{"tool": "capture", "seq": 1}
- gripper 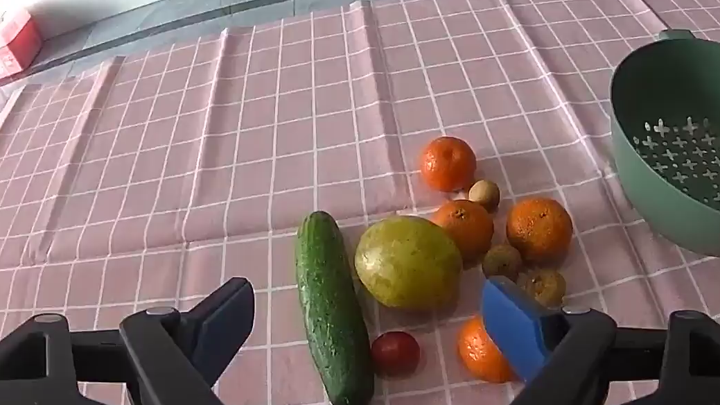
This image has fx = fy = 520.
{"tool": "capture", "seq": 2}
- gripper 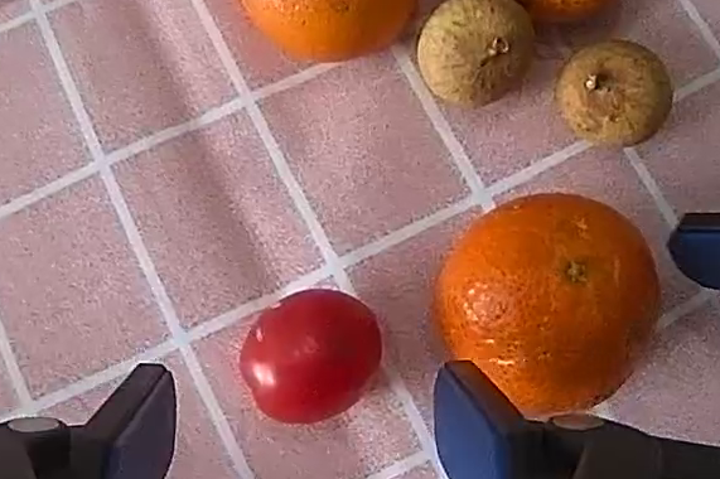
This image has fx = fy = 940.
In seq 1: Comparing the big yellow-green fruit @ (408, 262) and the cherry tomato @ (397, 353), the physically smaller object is the cherry tomato.
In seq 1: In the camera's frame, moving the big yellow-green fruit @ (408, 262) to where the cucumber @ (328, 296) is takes 2 inches to the left, 1 inch down and 1 inch forward.
